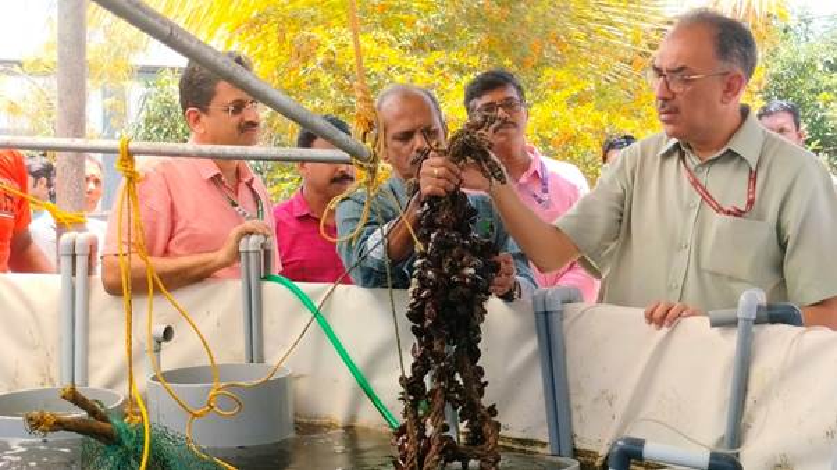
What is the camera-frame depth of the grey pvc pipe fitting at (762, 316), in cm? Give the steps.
Edge pixels: (708, 315), (800, 314)
Real size parallel to the image plane: about 27.4 cm
Size in pixels = sqrt((800 - 708)^2 + (315 - 314)^2) = 92 px
Focal length: about 1190 px
Distance from the camera = focal length * real size / size in pixels = 1190 * 27.4 / 92 = 354.4 cm
